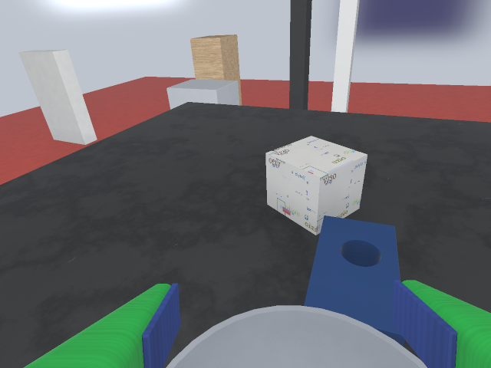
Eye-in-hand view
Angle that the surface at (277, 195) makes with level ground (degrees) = 90°
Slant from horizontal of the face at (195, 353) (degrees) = 83°
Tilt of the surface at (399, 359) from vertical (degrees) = 7°
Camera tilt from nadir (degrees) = 60°
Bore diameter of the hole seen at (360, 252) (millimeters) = 27 mm
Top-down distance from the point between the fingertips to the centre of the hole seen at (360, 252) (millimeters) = 109 mm
